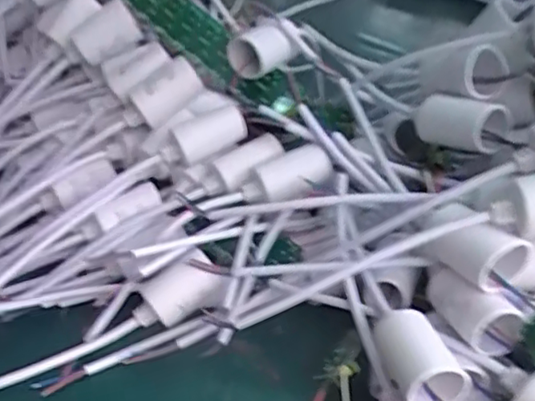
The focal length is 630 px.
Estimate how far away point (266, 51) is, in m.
0.397
